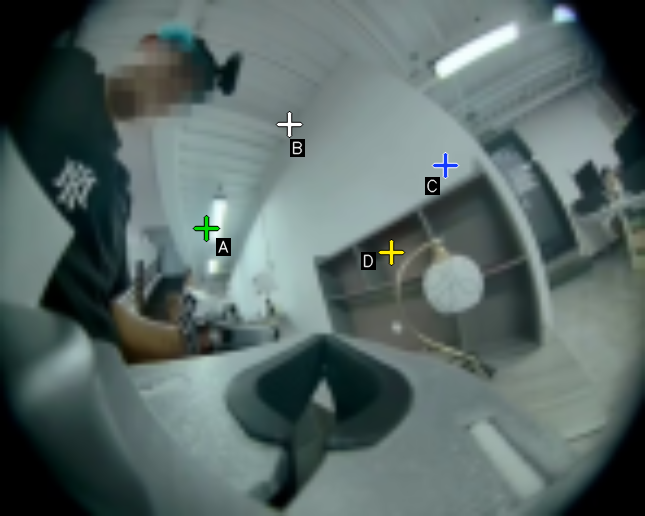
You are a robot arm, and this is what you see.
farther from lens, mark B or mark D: mark B
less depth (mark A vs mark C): mark C
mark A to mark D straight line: 3302 millimeters
